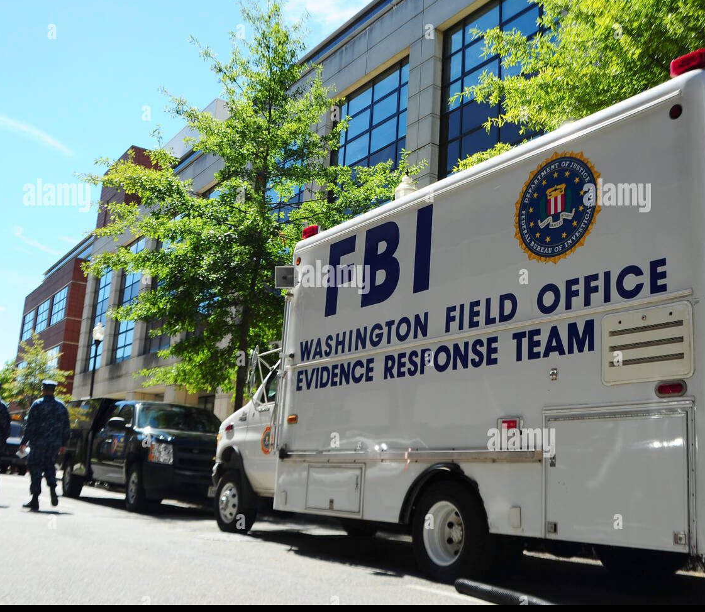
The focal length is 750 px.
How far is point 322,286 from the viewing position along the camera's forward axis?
8.61 metres

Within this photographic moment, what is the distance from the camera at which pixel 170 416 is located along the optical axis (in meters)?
13.6

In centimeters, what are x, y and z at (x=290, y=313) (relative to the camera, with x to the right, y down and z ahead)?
(-76, 10, 913)

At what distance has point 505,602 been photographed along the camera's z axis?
5.27 m

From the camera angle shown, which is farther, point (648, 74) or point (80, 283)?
point (80, 283)

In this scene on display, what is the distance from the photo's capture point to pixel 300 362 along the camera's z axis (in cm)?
872

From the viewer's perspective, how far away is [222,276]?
16.0 m

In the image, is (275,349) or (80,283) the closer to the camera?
(275,349)

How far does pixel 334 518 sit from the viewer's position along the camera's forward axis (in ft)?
26.4

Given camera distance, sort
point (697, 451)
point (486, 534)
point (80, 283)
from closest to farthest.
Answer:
1. point (697, 451)
2. point (486, 534)
3. point (80, 283)

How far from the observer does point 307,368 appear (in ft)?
28.0

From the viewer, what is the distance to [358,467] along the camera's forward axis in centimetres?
738

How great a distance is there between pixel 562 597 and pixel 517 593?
0.56 metres

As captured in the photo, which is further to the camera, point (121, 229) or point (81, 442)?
point (121, 229)

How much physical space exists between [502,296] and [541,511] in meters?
1.74

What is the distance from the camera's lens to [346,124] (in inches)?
733

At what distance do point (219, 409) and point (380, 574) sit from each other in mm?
24589

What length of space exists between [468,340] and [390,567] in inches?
101

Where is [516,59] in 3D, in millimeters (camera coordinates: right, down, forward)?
(2632, -3963, 12073)

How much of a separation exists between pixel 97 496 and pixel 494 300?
42.4 ft

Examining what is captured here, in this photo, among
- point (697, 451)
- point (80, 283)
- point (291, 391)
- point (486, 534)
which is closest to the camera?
point (697, 451)

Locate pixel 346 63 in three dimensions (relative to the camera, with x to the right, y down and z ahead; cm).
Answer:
(-21, -795, 2448)

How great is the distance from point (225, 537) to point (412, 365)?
12.9 feet
